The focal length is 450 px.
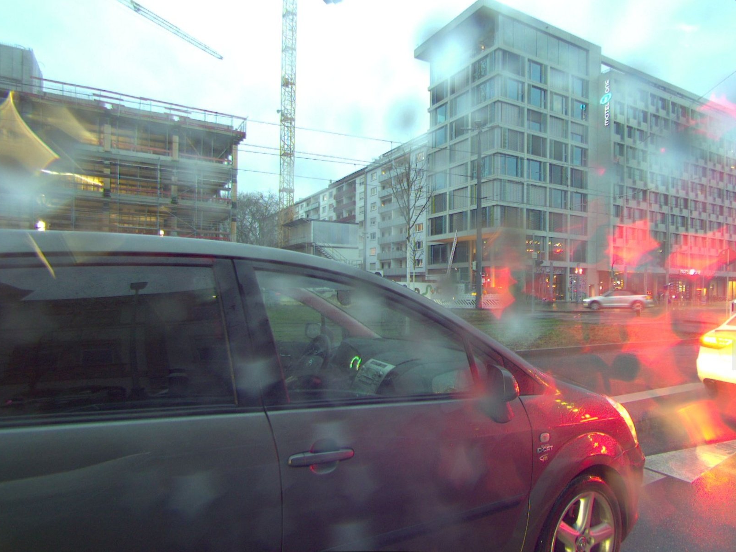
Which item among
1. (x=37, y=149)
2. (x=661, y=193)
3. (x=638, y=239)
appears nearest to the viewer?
(x=37, y=149)

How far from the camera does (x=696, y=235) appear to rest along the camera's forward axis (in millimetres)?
74642

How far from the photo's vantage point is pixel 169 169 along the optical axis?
41046mm

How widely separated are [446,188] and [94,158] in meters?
41.7

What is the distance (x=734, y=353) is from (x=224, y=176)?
47.5 m

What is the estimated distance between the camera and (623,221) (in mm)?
64289

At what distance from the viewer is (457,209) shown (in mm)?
61093

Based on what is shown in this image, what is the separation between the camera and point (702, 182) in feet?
246

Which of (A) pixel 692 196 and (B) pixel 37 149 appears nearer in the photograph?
(B) pixel 37 149

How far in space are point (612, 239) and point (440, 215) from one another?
80.0ft

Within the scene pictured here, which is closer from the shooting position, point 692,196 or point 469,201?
point 469,201

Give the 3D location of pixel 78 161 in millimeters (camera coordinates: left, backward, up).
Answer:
(25409, -40242, 9689)

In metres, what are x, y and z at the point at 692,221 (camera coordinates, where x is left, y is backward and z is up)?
(-53.40, -73.87, 8.63)

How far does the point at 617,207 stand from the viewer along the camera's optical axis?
6390 centimetres

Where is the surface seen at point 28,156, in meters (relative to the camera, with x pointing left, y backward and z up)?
(27.29, -36.85, 9.20)

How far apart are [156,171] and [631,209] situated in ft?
205

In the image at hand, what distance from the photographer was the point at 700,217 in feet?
246

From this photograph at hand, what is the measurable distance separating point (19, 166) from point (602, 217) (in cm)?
6621

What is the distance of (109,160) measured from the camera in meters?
41.3

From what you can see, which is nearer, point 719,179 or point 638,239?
point 638,239

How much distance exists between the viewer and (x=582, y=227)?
6325 cm

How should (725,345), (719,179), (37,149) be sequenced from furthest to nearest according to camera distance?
(719,179) → (37,149) → (725,345)

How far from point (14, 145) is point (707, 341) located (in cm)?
4583
